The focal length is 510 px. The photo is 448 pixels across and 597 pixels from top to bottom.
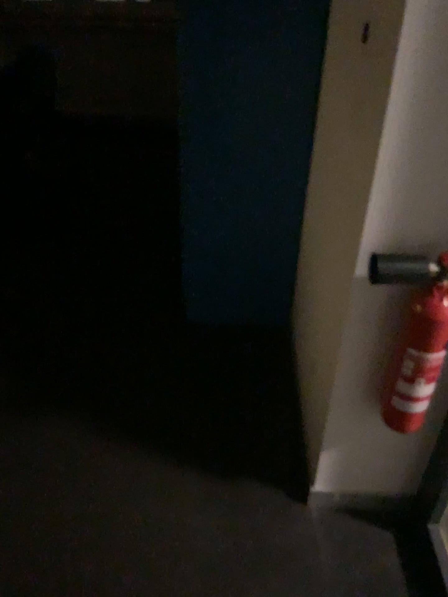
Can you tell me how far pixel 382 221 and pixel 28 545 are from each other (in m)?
1.32

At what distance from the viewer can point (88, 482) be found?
1.65m

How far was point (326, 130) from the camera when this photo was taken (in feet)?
5.31

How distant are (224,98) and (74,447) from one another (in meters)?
1.35

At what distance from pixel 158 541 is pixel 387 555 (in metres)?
0.66

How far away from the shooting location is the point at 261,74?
1.80 metres

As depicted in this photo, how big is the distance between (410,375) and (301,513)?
657 millimetres

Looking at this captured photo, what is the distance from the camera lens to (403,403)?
1.23m

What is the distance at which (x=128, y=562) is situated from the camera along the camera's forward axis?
144cm

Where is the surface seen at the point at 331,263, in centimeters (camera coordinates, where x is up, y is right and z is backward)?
(8, 31, -147)

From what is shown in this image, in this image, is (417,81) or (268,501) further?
(268,501)

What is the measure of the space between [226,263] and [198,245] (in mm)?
150

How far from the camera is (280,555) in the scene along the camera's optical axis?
146cm

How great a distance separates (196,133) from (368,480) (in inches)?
52.9

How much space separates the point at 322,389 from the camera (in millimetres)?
1555

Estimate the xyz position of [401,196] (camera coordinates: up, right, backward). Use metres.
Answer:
(0.20, 0.37, -1.05)

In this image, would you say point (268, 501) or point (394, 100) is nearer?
point (394, 100)

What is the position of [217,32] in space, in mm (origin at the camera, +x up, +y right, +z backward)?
(879, -21, -1726)

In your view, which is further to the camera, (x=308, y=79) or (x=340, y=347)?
(x=308, y=79)

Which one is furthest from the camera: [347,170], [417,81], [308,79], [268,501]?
[308,79]

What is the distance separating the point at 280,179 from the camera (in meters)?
2.01

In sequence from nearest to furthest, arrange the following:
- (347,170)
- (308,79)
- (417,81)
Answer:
(417,81), (347,170), (308,79)

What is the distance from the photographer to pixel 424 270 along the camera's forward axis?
1062 mm
